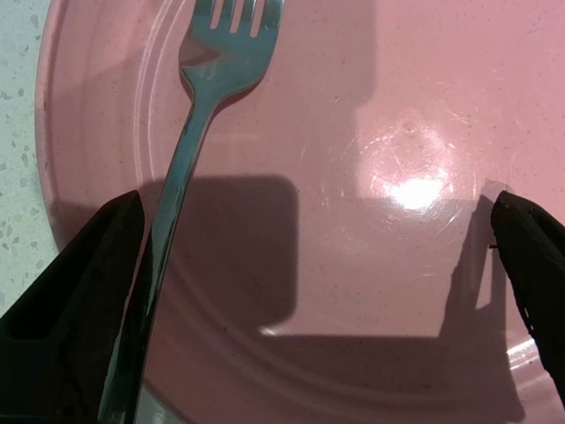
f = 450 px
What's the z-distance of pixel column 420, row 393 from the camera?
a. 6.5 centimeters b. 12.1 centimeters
b. 12.1 centimeters
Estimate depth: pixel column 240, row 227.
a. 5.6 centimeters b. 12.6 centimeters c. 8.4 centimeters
b. 12.6 centimeters
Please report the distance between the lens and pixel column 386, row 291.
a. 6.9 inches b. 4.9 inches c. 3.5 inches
b. 4.9 inches
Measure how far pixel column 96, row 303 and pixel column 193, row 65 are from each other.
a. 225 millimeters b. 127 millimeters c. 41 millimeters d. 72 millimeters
d. 72 millimeters
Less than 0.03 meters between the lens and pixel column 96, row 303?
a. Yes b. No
b. No
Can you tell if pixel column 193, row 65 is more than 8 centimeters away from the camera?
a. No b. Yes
b. Yes
